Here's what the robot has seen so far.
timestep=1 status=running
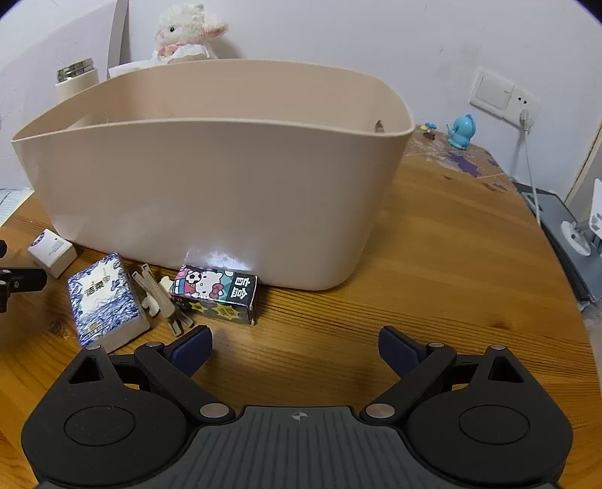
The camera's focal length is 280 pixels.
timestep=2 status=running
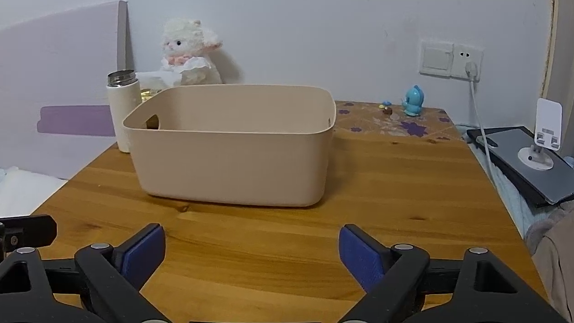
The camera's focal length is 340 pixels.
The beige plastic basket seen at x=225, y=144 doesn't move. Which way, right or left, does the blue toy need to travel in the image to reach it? left
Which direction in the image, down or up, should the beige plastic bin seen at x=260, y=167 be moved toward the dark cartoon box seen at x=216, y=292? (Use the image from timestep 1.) down
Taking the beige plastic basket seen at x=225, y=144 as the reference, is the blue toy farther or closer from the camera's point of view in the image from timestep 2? farther
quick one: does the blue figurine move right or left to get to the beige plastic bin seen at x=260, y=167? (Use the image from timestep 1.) left
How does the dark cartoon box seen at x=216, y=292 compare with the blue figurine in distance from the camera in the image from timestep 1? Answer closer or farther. closer
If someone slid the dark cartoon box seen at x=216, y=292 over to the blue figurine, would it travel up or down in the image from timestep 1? up
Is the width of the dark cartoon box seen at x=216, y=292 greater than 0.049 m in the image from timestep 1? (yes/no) no
